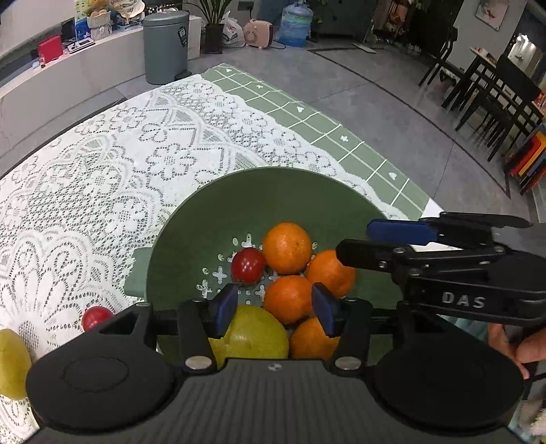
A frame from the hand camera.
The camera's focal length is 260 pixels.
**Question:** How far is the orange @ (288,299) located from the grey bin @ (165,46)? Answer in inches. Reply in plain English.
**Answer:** The distance from the orange @ (288,299) to the grey bin @ (165,46) is 53.1 inches.

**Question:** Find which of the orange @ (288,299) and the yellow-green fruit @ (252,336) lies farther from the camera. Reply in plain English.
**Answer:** Comparing the orange @ (288,299) with the yellow-green fruit @ (252,336), the object at greater depth is the orange.

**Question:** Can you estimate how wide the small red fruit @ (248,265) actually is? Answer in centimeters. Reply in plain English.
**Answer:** In reality, the small red fruit @ (248,265) is 3.0 centimeters wide.

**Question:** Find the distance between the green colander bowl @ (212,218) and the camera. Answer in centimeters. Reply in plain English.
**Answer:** Measured from the camera, the green colander bowl @ (212,218) is 20.4 centimeters away.

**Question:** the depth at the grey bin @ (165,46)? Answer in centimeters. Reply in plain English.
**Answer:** Relative to the camera, the grey bin @ (165,46) sits at a depth of 95.1 centimeters.

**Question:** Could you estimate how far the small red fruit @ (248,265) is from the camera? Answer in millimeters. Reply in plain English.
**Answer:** Measured from the camera, the small red fruit @ (248,265) is 215 millimeters away.

